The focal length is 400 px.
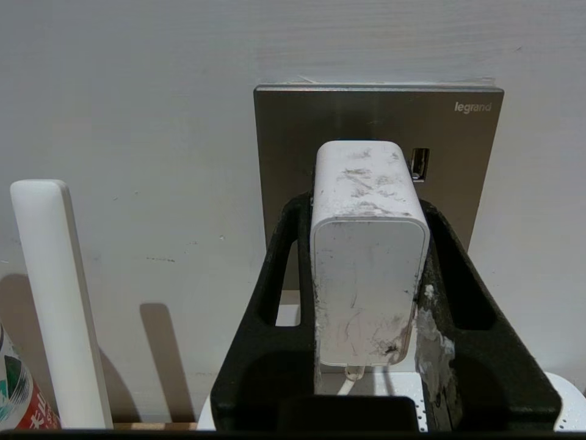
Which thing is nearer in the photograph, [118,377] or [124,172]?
[124,172]

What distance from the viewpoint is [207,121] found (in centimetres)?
15.6

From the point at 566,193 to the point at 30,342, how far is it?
0.877ft

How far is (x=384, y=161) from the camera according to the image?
0.374ft

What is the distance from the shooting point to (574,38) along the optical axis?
13.2 cm

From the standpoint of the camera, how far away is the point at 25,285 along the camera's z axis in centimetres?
19.9

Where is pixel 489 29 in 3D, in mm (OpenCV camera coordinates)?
(69, -67, 134)

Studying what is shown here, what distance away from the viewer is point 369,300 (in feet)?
0.35

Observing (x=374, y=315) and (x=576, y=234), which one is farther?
(x=576, y=234)

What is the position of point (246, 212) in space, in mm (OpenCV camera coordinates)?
(-19, -3, 172)

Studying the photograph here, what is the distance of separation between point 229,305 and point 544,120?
159mm

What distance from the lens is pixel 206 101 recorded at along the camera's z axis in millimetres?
153

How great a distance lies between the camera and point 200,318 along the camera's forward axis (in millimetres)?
202

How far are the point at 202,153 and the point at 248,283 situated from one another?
65 mm

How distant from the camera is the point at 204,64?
0.15 metres

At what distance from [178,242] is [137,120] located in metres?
0.05

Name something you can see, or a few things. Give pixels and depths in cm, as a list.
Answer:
- grey wall socket (466, 140): 14.3 cm
- adapter (369, 256): 9.8 cm

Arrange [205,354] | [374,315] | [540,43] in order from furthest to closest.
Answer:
[205,354] > [540,43] > [374,315]
